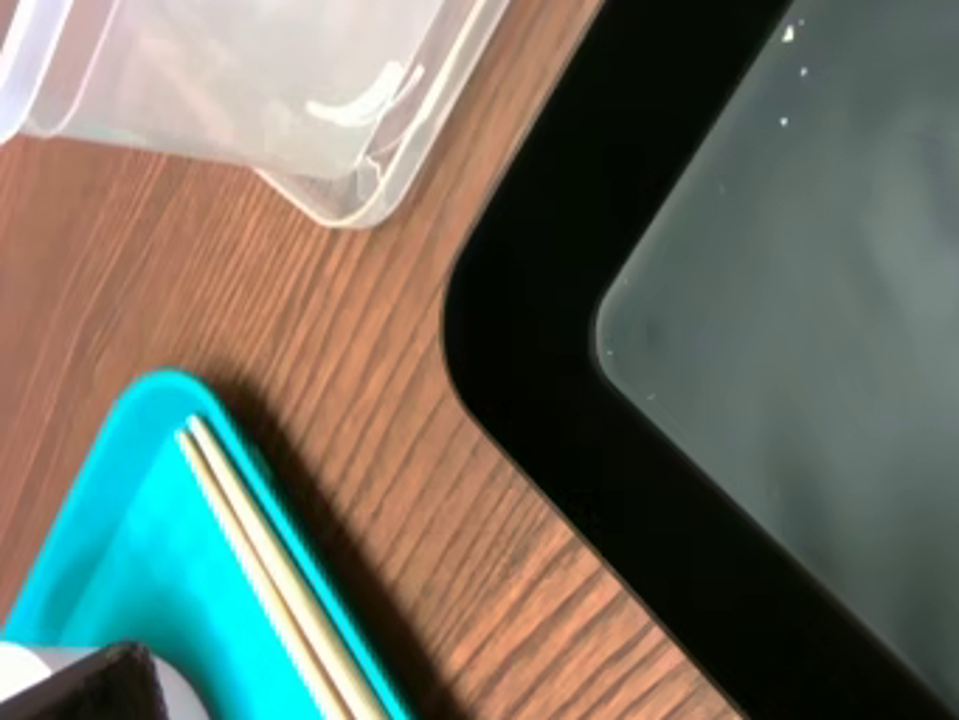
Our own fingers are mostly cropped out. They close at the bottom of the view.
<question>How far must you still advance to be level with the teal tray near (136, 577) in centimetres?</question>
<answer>20</answer>
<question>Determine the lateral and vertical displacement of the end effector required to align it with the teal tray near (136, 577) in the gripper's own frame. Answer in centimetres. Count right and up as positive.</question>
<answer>-17, -14</answer>
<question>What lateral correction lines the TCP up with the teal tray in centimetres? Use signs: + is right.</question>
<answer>-17</answer>
